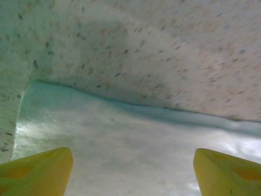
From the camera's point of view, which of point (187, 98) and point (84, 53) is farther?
point (187, 98)

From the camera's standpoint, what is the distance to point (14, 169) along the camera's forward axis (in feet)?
0.227

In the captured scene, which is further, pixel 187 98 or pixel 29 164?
pixel 187 98

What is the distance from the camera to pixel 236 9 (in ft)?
0.310

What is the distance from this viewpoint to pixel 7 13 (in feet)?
0.248

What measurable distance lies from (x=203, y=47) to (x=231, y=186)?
0.076m

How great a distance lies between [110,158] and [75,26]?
8.7 cm

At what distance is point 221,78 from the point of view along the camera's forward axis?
0.108 m

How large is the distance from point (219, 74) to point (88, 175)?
11.5 cm

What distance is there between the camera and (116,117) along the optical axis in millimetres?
103

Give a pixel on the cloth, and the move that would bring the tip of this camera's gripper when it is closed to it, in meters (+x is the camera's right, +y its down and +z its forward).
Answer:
(122, 143), offset (-0.007, -0.003, 0.017)

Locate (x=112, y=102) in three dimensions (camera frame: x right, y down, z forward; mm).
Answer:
(-11, 3, 99)

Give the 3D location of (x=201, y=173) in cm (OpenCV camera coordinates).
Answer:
(3.8, 4.1, 8.4)

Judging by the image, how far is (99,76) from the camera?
0.304ft

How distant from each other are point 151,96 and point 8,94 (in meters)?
0.083

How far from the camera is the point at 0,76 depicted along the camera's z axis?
83 millimetres

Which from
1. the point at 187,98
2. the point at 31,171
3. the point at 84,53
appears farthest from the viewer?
the point at 187,98

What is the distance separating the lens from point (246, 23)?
3.88 inches
